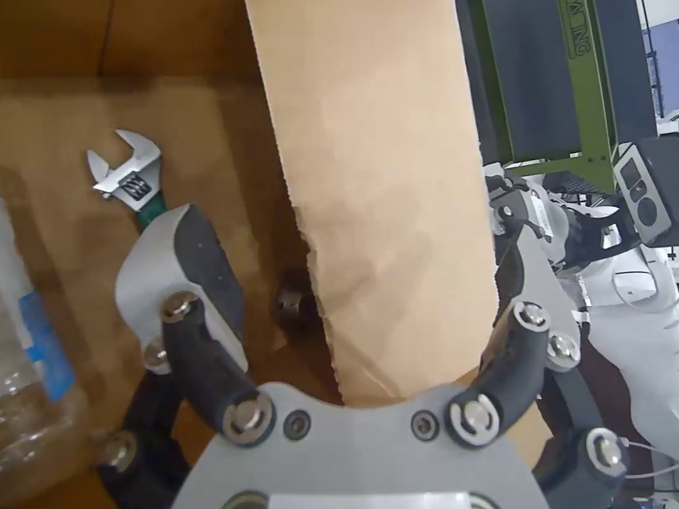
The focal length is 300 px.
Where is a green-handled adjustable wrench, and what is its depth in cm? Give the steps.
Location: (132, 183)
Edges: (111, 197), (157, 147)
Apparent size = sqrt((157 - 111)**2 + (197 - 147)**2) = 68 px
Actual size ~ 4.1 cm
Depth = focal length * actual size / apparent size = 300 * 4.1 / 68 = 18.1 cm
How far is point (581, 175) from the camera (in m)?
0.709
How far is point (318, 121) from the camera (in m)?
0.142
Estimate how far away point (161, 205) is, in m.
0.194
